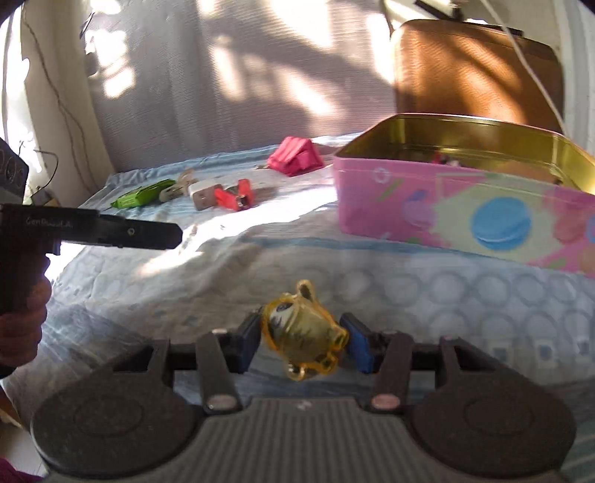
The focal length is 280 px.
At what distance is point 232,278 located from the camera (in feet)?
0.689

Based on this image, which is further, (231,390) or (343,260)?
(343,260)

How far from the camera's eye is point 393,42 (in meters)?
0.352

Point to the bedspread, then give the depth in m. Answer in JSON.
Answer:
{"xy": [446, 294], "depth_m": 0.163}

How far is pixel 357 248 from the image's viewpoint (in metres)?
0.232

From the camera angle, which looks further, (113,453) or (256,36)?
(256,36)

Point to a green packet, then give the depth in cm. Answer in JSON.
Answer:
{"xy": [145, 197], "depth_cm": 41.6}

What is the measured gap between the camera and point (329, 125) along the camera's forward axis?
49.2cm

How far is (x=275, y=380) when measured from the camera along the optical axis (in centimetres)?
13.0

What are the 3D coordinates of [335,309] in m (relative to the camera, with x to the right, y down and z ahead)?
(0.020, 0.031, 0.169)

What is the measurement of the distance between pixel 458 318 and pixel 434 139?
38.7cm

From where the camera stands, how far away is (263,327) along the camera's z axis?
11.9 cm

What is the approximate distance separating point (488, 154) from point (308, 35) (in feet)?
1.244

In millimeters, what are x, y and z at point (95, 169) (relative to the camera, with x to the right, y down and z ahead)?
(-653, -286, 667)

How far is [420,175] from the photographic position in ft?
0.626

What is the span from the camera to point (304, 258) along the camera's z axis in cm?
22.0

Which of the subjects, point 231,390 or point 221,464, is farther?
point 231,390

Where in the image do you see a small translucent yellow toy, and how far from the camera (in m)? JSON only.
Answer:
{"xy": [303, 333], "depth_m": 0.114}

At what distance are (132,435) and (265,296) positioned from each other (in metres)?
0.147

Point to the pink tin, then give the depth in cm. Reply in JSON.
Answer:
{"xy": [465, 208], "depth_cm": 18.6}

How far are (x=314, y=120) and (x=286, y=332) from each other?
0.483 metres
